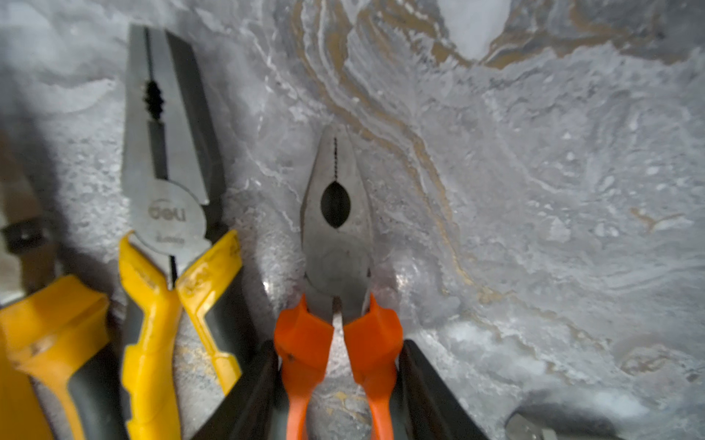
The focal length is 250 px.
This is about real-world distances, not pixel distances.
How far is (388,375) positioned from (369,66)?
0.302ft

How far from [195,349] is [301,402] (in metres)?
0.052

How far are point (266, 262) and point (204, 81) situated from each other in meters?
0.058

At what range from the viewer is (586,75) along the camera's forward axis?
7.8 cm

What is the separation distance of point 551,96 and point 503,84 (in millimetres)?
17

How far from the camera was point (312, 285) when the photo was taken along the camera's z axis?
8.3cm

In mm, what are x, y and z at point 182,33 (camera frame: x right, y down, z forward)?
(-45, -48, 70)

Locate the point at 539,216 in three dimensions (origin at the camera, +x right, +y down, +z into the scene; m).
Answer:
(0.073, 0.001, 0.091)

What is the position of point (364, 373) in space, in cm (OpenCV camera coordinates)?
(0.8, 4.9, 8.2)

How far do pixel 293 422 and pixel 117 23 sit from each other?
0.124 metres

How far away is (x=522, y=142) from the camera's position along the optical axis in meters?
0.083

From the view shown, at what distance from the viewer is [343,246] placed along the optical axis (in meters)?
0.079

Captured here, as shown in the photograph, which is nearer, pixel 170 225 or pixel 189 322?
pixel 170 225

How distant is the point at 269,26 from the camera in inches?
2.77

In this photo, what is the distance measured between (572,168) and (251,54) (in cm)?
11.2

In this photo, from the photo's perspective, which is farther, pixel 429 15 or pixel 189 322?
pixel 189 322

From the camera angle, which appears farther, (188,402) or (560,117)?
(188,402)

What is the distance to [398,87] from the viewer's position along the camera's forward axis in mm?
76

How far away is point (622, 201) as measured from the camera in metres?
0.091

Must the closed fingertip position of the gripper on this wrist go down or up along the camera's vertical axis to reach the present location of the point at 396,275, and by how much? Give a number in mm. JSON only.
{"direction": "up", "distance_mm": 29}

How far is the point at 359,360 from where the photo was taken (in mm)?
82

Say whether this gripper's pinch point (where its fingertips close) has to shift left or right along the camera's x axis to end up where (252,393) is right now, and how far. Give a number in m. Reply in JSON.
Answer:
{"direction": "left", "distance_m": 0.025}

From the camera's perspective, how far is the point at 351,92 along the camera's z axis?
7.6cm

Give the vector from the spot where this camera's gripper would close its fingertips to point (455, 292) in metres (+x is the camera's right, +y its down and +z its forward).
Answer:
(0.045, -0.022, 0.004)

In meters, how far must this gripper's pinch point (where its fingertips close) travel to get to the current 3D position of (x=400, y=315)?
0.027
